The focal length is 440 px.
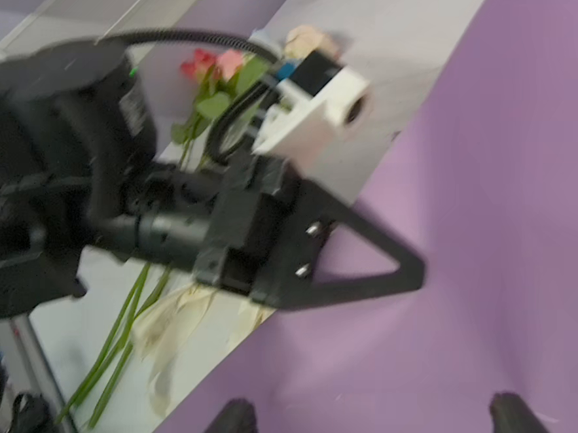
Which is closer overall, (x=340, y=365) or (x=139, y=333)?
(x=340, y=365)

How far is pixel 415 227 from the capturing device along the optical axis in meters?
0.24

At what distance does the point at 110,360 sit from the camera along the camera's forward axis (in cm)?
52.8

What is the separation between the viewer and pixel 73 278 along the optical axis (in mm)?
278

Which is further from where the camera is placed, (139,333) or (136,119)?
(139,333)

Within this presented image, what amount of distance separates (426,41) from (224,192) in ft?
1.25

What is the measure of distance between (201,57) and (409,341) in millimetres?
623

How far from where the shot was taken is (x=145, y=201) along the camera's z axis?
258 mm

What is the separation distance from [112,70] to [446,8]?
1.425 ft

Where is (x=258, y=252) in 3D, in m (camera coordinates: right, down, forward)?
(-0.013, 0.015, 0.227)

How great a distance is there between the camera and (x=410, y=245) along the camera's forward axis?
24.0cm

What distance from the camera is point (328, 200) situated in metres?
0.24

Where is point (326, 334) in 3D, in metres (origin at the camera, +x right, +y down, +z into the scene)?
(0.021, 0.056, 0.236)

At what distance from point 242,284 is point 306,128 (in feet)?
0.31

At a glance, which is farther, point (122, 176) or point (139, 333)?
point (139, 333)

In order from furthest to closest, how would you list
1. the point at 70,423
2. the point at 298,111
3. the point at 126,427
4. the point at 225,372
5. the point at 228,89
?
the point at 228,89 > the point at 70,423 > the point at 126,427 > the point at 298,111 > the point at 225,372

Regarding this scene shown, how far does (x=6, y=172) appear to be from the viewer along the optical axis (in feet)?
0.80

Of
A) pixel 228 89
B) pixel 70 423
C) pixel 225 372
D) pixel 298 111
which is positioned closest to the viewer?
pixel 225 372

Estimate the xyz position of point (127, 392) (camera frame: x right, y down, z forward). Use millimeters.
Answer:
(-152, 158, 489)

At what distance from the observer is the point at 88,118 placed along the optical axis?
8.66 inches

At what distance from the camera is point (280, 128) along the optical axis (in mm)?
266

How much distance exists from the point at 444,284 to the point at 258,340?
0.339 feet

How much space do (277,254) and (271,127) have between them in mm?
78
